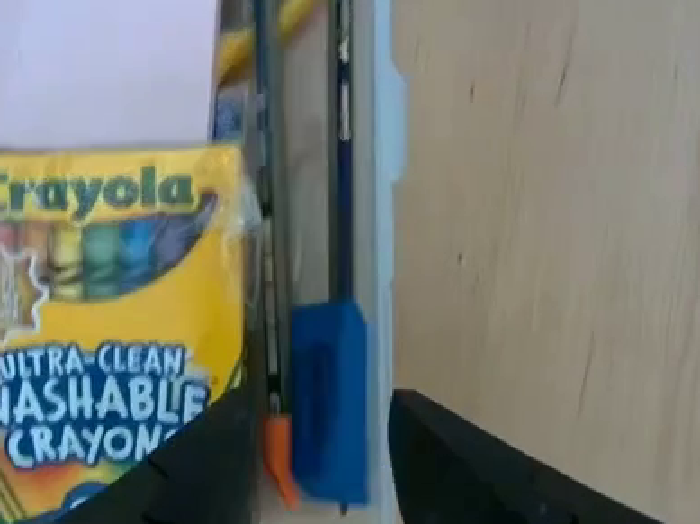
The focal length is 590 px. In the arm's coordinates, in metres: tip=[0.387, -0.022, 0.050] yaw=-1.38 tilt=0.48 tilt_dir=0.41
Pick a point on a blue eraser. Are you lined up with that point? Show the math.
Blue eraser: pixel (330, 406)
Where the gripper would land: (325, 416)
Gap right in the picture ≈ 0.000 m
Gap up in the picture ≈ 0.002 m
Picture right, in the arm's axes = (cos(yaw), sin(yaw)) = (cos(-1.38), sin(-1.38)) = (0.190, -0.982)
Picture up, in the arm's axes = (-sin(yaw), cos(yaw)) = (0.982, 0.190)
Move = gap right * picture right + gap up * picture up = 0.000 * (0.190, -0.982) + 0.002 * (0.982, 0.190) = (0.002, 0.000) m
Target = tip + move = (0.387, -0.022) + (0.002, 0.000) = (0.389, -0.022) m
Length of the move = sqrt(0.002^2 + 0.000^2) = 0.002 m
Lined up (within 0.02 m)? 0.002 < 0.02, so yes
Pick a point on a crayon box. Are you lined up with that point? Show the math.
Crayon box: pixel (87, 317)
Where the gripper would land: (325, 416)
Gap right in the picture ≈ -0.054 m
Gap up in the picture ≈ 0.023 m
Picture right, in the arm's axes = (cos(yaw), sin(yaw)) = (cos(-1.38), sin(-1.38)) = (0.190, -0.982)
Picture up, in the arm's axes = (-sin(yaw), cos(yaw)) = (0.982, 0.190)
Move = gap right * picture right + gap up * picture up = -0.054 * (0.190, -0.982) + 0.023 * (0.982, 0.190) = (0.012, 0.057) m
Target = tip + move = (0.387, -0.022) + (0.012, 0.057) = (0.399, 0.035) m
Length of the move = sqrt(0.012^2 + 0.057^2) = 0.058 m
Lined up (within 0.02 m)? 0.058 >= 0.02, so no
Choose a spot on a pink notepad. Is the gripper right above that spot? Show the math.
Pink notepad: pixel (76, 65)
Where the gripper would land: (325, 416)
Gap right in the picture ≈ -0.065 m
Gap up in the picture ≈ 0.092 m
Picture right, in the arm's axes = (cos(yaw), sin(yaw)) = (cos(-1.38), sin(-1.38)) = (0.190, -0.982)
Picture up, in the arm's axes = (-sin(yaw), cos(yaw)) = (0.982, 0.190)
Move = gap right * picture right + gap up * picture up = -0.065 * (0.190, -0.982) + 0.092 * (0.982, 0.190) = (0.078, 0.081) m
Target = tip + move = (0.387, -0.022) + (0.078, 0.081) = (0.465, 0.059) m
Length of the move = sqrt(0.078^2 + 0.081^2) = 0.112 m
Lined up (within 0.02 m)? 0.112 >= 0.02, so no
